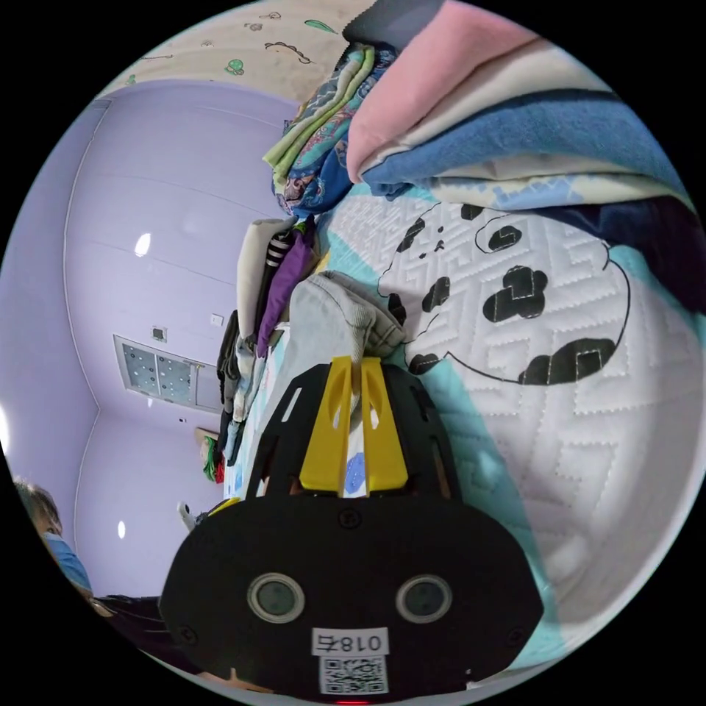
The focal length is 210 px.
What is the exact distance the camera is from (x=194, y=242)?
0.969 meters

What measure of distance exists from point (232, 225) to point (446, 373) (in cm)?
147.0

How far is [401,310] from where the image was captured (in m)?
0.156

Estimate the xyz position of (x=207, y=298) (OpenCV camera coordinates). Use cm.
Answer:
(-106.2, -44.7, 124.0)

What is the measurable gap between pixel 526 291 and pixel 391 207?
0.216 m

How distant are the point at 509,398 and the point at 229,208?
4.963 feet

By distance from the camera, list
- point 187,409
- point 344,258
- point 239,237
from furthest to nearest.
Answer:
point 187,409 > point 239,237 > point 344,258

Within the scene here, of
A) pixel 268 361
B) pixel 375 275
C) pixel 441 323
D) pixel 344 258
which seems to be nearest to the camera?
pixel 441 323

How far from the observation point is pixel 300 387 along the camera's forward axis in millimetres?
94

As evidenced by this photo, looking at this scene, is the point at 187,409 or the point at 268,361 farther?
the point at 187,409

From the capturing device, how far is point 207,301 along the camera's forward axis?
1253mm

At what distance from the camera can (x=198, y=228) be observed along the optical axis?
0.924 meters

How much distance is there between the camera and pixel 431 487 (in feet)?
0.185

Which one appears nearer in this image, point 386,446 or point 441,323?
point 386,446

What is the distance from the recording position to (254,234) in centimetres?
35.5

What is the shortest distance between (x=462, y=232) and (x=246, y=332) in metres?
0.540

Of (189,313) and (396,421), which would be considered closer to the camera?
(396,421)

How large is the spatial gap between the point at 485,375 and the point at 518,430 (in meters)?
0.030

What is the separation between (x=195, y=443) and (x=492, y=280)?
10.503 feet

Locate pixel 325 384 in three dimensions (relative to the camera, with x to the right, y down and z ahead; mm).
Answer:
(-14, 11, 97)

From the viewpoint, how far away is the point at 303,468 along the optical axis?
6.2 centimetres

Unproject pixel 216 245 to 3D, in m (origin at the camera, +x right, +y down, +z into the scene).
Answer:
(-0.885, -0.734, 1.042)

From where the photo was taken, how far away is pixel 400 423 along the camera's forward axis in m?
0.078
